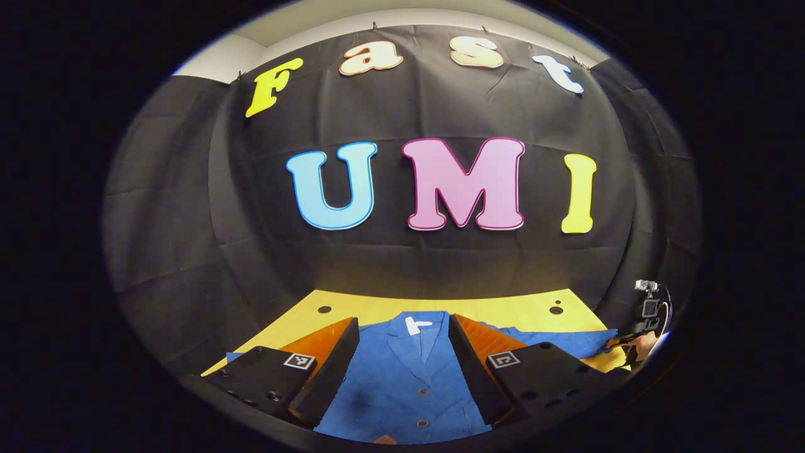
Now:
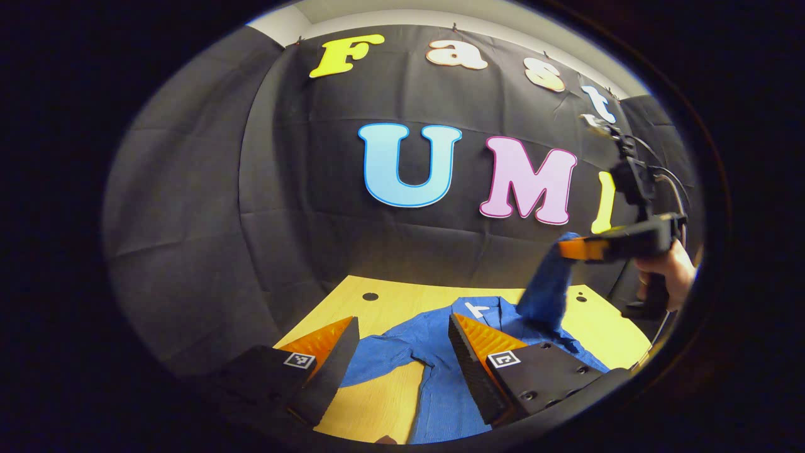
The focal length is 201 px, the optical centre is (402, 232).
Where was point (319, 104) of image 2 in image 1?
[256, 142]
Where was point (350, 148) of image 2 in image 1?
[284, 181]
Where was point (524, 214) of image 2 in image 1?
[461, 222]
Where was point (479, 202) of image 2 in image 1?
[407, 215]
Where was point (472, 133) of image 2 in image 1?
[389, 143]
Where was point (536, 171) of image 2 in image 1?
[467, 171]
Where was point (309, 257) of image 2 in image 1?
[280, 275]
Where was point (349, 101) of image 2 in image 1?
[276, 136]
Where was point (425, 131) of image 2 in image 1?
[340, 152]
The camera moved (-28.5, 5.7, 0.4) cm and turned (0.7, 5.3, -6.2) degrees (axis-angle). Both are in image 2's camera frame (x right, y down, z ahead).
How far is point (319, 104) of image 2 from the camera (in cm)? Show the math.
Same point in image 1: (256, 142)
Lens distortion: too large to triangulate
Estimated depth ~ 51.0 cm
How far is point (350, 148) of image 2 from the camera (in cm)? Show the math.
Same point in image 1: (284, 181)
Lens distortion: too large to triangulate
Estimated depth ~ 57.3 cm
